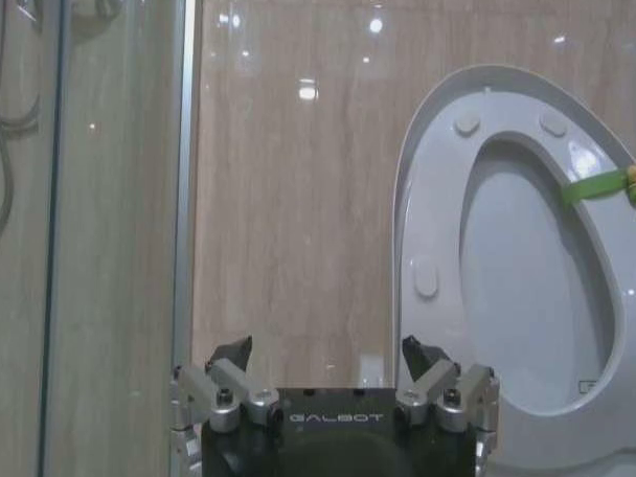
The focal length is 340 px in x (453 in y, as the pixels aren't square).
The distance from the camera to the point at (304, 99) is 78.5 cm.
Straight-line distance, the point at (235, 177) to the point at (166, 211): 15.4 cm.
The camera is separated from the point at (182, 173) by 71.8 cm.
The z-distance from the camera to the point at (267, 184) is 76.4 cm.
